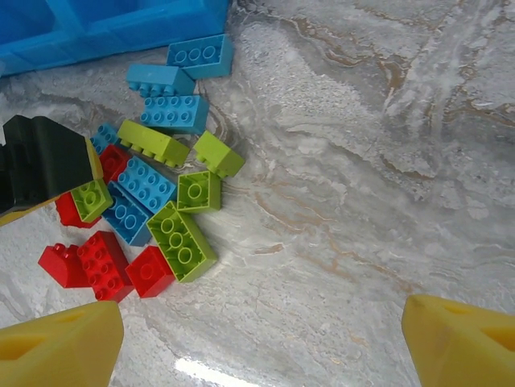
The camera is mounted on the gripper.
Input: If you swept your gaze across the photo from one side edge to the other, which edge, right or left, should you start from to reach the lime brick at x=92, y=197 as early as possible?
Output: Left.
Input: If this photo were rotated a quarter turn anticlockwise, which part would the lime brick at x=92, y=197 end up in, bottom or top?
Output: Bottom.
